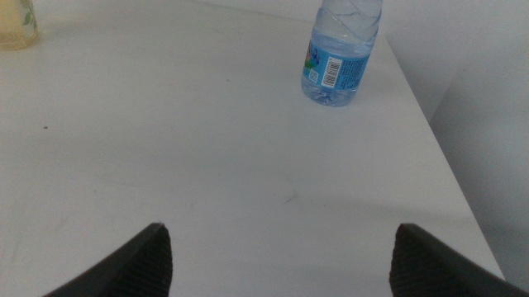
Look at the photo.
(1) how far left or right do the fingers have to go to be in line with the yellow bottle at (17,15)
Use a full sentence.
Solution: The side-to-side move that centers the gripper on the yellow bottle at (17,15) is 0.265 meters left.
(2) Please estimate how far the yellow bottle at (17,15) lies ahead of the gripper tips along its pointing axis. Use a full sentence.
Solution: Along the gripper's pointing direction, the yellow bottle at (17,15) lies ahead of the fingertips by 0.310 meters.
(3) In the gripper frame, what's the up/down move from the current aim to the yellow bottle at (17,15)? Use a full sentence.
Solution: The end-effector-frame vertical offset from the gripper line to the yellow bottle at (17,15) comes out to 0.070 meters up.
